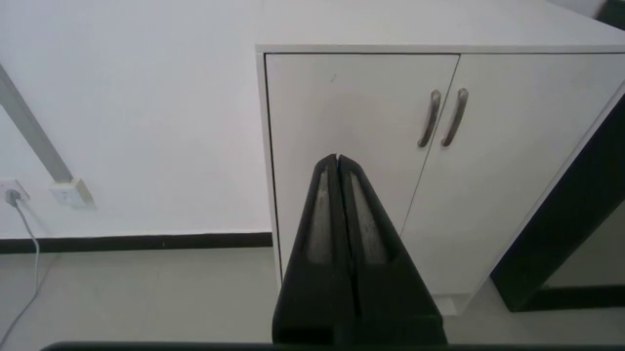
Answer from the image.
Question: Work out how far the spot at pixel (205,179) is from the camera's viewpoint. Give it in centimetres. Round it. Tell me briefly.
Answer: Around 80 centimeters.

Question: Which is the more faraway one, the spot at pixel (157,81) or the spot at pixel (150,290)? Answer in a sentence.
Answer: The spot at pixel (150,290) is farther.

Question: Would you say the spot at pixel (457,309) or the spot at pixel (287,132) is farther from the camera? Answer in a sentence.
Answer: My answer is the spot at pixel (457,309).

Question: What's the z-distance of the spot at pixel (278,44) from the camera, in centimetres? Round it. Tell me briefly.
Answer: Somewhere near 34 centimeters.

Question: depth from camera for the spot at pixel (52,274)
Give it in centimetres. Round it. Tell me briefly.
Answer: Somewhere near 90 centimeters.

